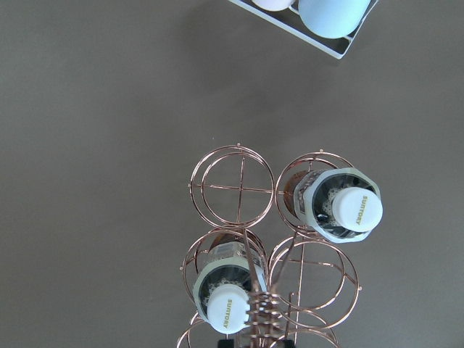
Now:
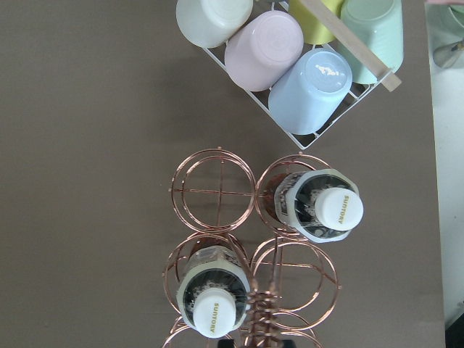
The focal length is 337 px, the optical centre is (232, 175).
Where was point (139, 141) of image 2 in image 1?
[184, 70]
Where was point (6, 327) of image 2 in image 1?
[124, 279]
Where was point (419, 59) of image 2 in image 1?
out of view
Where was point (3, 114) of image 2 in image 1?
[48, 89]
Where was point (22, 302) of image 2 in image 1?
[131, 253]
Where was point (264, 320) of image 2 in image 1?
moved
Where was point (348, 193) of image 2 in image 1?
moved
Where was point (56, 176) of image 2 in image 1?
[119, 130]
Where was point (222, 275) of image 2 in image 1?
moved
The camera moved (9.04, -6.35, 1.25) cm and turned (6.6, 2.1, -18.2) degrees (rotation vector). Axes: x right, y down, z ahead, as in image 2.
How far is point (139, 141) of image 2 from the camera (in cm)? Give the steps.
In image 1: (184, 70)
Lens distortion: small
Without the rotation = (184, 70) rotated by (-6.6, -2.1, 18.2) degrees = (202, 99)
Shift in x = 202 − 139 = 63 px
Pixels from centre = 202 − 232 = -30 px
Depth = (focal length × move right − pixels from centre × move ahead) ÷ shift = (337 × 9.04 − (-30) × 1.25) ÷ 63 = (3046.48 − (-37.5)) ÷ 63 = 3083.98 ÷ 63 = 49.0 cm
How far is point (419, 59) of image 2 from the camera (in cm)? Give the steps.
In image 1: out of view, so can't triangulate
Estimated depth ≈ 48.9 cm
